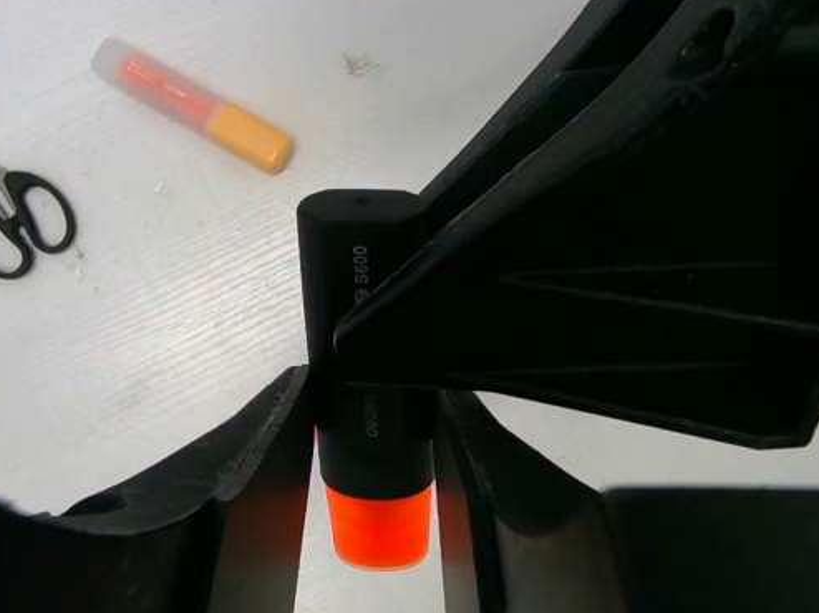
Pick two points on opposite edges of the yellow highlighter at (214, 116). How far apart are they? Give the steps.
Real span ≈ 12.5 cm
Endpoints: (96, 51), (289, 158)
Span in pixels = √((289 - 96)² + (158 - 51)²) = 221 px
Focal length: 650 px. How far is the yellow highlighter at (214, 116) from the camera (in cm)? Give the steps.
Depth = focal length · real span / span in pixels = 650 · 12.5 / 221 = 36.8 cm
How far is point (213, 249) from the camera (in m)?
0.37
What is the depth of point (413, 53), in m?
0.38
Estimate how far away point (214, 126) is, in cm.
35.9
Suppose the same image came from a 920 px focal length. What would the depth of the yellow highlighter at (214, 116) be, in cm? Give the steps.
Depth = focal length · real span / span in pixels = 920 · 12.5 / 221 = 52.0 cm
